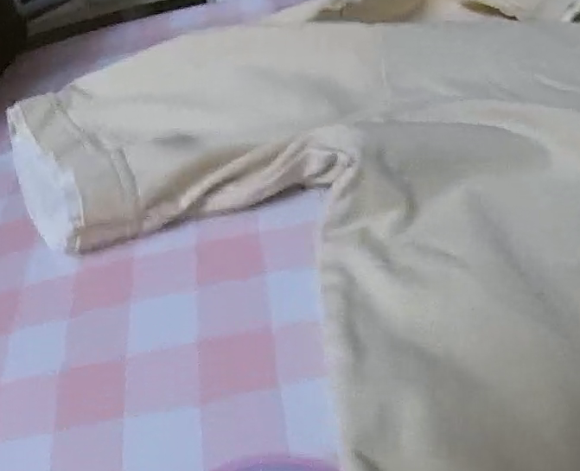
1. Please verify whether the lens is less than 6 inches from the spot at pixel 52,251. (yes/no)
No
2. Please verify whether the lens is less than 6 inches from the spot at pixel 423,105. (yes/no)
No
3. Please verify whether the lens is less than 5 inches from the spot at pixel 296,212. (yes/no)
No
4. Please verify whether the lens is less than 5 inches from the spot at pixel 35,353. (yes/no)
No
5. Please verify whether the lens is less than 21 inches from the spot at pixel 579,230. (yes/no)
Yes
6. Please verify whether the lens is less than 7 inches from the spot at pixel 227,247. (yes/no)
No
